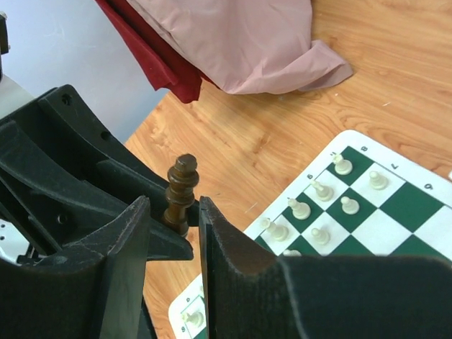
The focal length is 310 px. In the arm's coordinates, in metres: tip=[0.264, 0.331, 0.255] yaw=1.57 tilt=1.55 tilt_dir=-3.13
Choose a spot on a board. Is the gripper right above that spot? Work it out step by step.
Board: at (421, 217)
Spot straight below the gripper: (331, 306)
Error right in the image ≈ 0.101 m
Error up in the image ≈ 0.060 m
Image right, in the arm's axes = (cos(yaw), sin(yaw)) = (cos(1.57), sin(1.57)) = (0.001, 1.000)
Image up, in the arm's axes = (-sin(yaw), cos(yaw)) = (-1.000, 0.001)
Move = error right × image right + error up × image up = 0.101 × (0.001, 1.000) + 0.060 × (-1.000, 0.001) = (-0.060, 0.101) m
Goal = tip + move = (0.264, 0.331) + (-0.060, 0.101) = (0.204, 0.432) m
Length of the move = √((-0.060)² + 0.101²) = 0.117 m
Lined up (within 0.02 m)? 0.117 ≥ 0.02, so no
